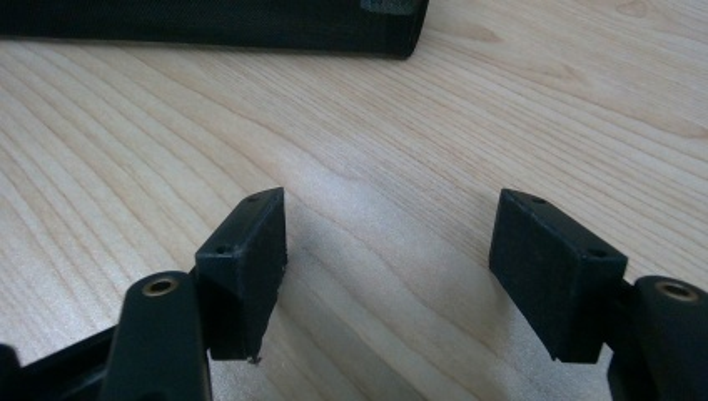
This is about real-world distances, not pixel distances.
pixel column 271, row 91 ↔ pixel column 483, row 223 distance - 9.2 cm
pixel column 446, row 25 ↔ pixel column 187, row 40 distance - 11.1 cm
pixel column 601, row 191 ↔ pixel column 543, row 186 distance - 1.9 cm
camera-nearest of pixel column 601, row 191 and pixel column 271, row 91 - pixel column 601, row 191
